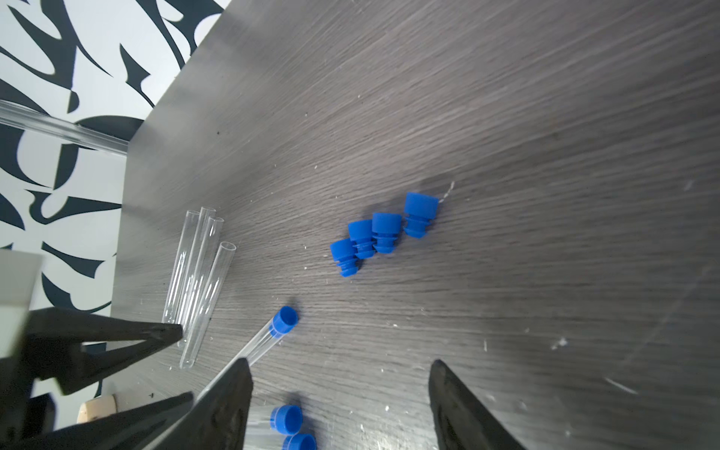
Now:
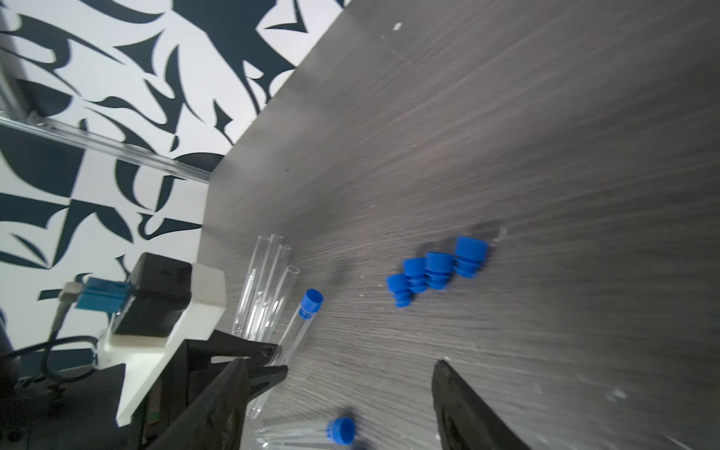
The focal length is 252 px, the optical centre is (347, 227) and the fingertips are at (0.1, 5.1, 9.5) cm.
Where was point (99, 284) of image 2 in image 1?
out of view
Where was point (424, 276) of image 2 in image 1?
[371, 240]
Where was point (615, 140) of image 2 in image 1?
[563, 79]
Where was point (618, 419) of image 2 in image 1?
[559, 366]
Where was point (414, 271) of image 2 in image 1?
[360, 235]
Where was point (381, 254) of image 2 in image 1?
[325, 221]
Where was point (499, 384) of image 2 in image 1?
[448, 346]
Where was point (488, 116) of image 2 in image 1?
[438, 59]
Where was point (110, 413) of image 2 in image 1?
out of view
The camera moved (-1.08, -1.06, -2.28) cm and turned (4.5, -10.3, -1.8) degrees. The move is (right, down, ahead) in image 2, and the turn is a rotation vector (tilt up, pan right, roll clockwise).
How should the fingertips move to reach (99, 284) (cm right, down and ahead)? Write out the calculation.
Same point in image 1: out of view, so can't triangulate
Estimated depth: about 11.9 cm
Right of the camera: about -11.7 cm
Down from the camera: about 2.5 cm
From the fingertips = (right, down, depth) - fingertips = (-11.7, 2.5, 11.9) - (0.1, 5.1, 9.5) = (-11.8, -2.6, 2.4) cm
Between the fingers? no
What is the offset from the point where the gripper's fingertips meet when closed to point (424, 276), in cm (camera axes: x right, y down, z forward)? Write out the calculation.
Same point in image 1: (371, 240)
Lens distortion: small, but non-square pixels can throw off triangulation
Estimated depth: about 16.4 cm
Right of the camera: about 5.0 cm
Down from the camera: about 3.0 cm
From the fingertips = (right, down, depth) - fingertips = (5.0, 3.0, 16.4) - (0.1, 5.1, 9.5) = (4.9, -2.1, 6.9) cm
Between the fingers? no
